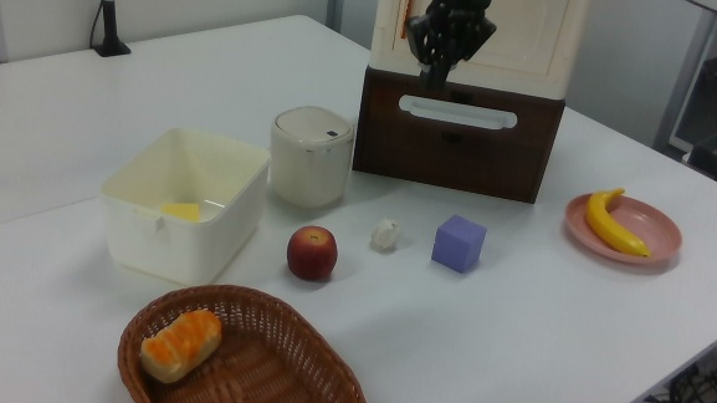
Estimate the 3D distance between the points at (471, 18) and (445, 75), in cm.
8.6
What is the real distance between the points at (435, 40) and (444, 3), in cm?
6.7
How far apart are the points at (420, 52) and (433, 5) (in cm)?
6.1
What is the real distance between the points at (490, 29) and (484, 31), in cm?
0.9
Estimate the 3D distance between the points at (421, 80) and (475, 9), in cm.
12.7
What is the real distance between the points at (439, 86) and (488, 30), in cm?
9.8
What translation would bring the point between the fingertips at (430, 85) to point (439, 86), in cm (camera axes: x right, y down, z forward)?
1.2, 0.2, -0.2
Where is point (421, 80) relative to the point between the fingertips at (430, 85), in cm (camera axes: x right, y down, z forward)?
-1.5, -0.3, -2.1
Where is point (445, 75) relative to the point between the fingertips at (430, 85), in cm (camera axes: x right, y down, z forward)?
1.8, -1.1, -1.6
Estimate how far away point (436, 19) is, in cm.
95.1
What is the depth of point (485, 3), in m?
0.93
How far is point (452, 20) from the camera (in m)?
0.96
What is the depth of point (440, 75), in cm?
103.3
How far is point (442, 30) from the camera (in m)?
0.97
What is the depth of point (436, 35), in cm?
97.2
